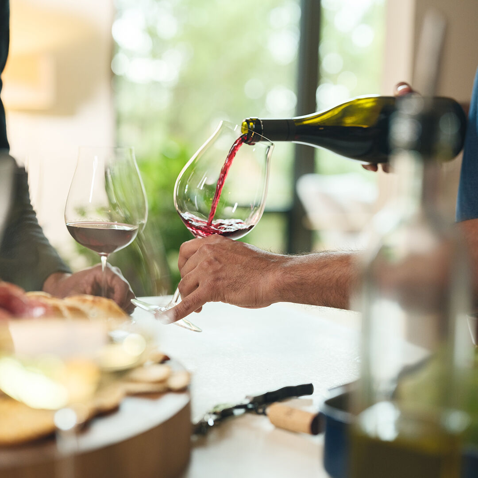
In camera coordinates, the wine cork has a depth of 0.740 m.
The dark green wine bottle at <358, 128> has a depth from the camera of 1.267 m.
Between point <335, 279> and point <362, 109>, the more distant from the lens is point <362, 109>.
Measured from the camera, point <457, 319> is 0.581 m away.
